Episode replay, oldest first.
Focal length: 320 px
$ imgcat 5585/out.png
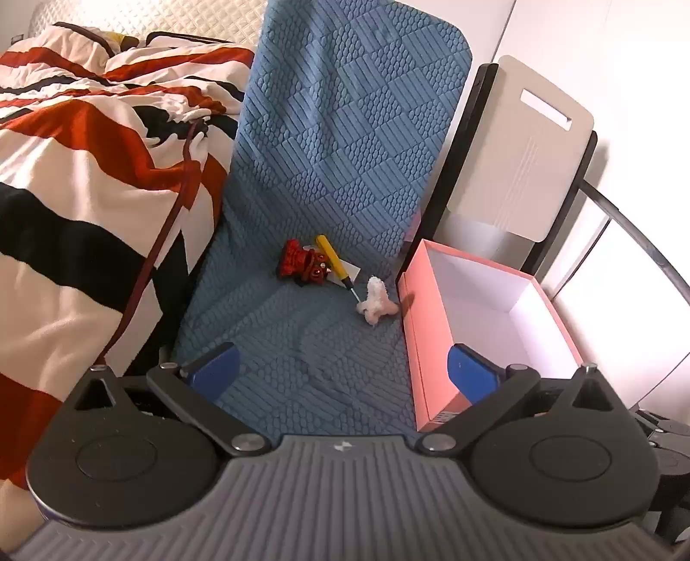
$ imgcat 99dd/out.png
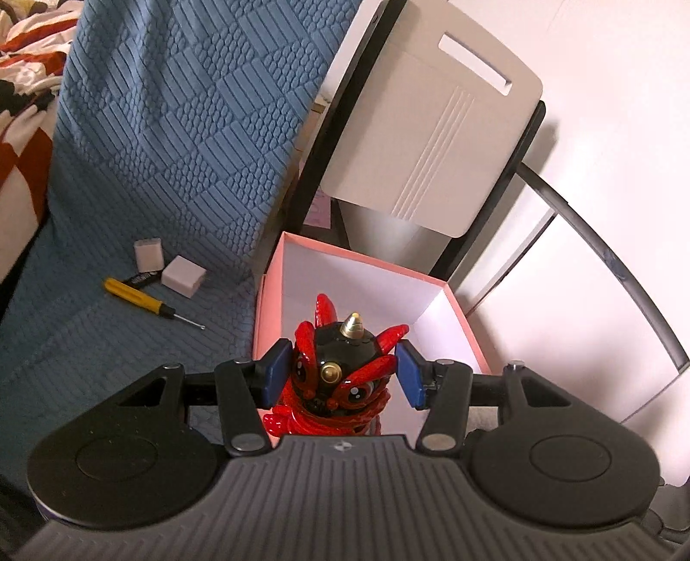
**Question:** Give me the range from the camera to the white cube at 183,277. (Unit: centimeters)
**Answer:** 43.9 cm

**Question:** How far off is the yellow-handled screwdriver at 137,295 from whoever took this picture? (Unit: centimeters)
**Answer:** 38.4 cm

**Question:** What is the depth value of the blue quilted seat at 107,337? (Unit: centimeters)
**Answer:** 33.5 cm

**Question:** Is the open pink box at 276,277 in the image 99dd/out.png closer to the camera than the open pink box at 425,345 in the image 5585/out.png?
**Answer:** yep

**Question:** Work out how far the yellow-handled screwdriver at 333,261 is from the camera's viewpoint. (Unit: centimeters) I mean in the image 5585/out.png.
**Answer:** 60.7 cm

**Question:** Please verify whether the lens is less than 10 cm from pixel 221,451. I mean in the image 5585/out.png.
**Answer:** yep

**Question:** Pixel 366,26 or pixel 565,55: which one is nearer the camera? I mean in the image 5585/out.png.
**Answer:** pixel 366,26

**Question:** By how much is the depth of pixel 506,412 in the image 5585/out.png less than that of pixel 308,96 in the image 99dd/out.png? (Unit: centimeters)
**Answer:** 28.5 cm

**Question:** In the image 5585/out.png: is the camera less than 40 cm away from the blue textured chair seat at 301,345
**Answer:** nope

